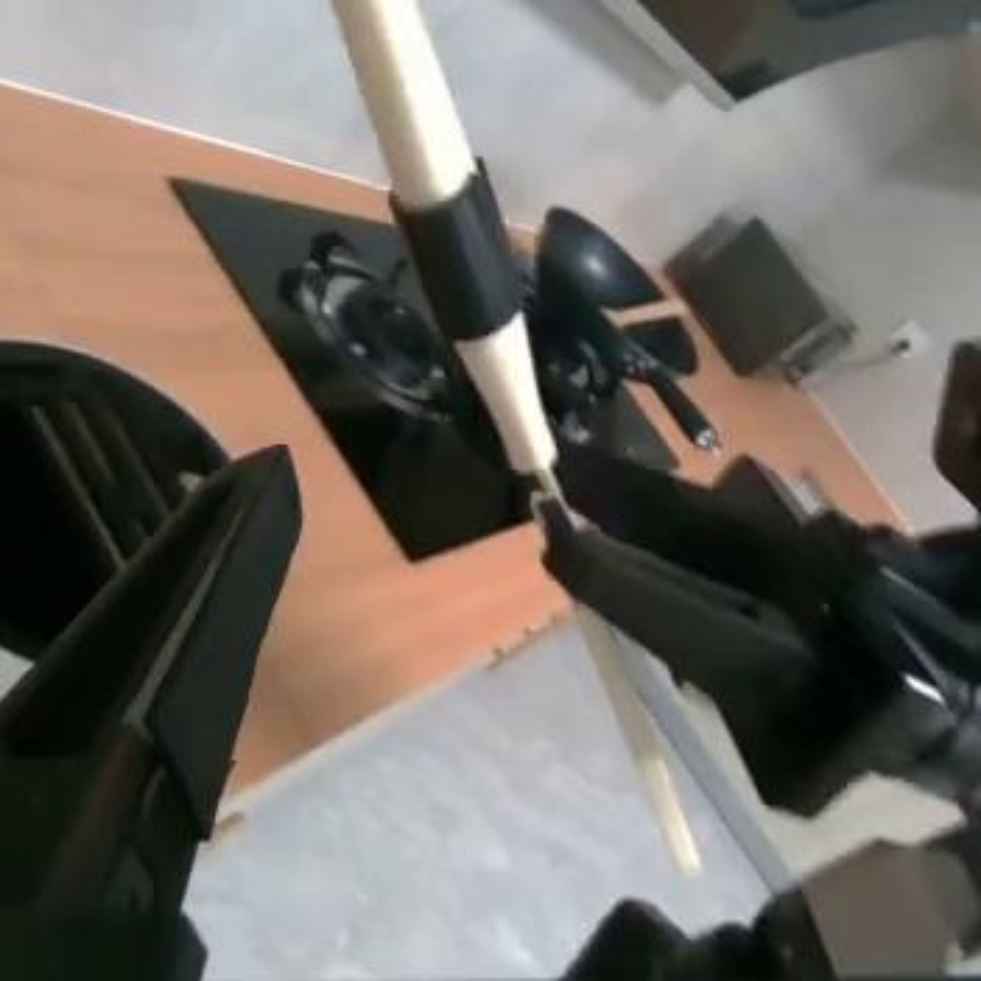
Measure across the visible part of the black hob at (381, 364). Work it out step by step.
Real span: about 39.9 cm
Opposite edges: (279, 202), (489, 533)
Span in the image = sqrt((489 - 279)^2 + (533 - 202)^2) = 392 px
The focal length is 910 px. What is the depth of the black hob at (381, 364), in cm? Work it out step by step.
Depth = focal length * real span / span in the image = 910 * 39.9 / 392 = 92.6 cm
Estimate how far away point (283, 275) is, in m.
0.841
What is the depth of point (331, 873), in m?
1.483
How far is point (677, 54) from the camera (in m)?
1.045
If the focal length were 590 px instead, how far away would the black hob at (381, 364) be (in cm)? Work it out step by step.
Depth = focal length * real span / span in the image = 590 * 39.9 / 392 = 60.1 cm
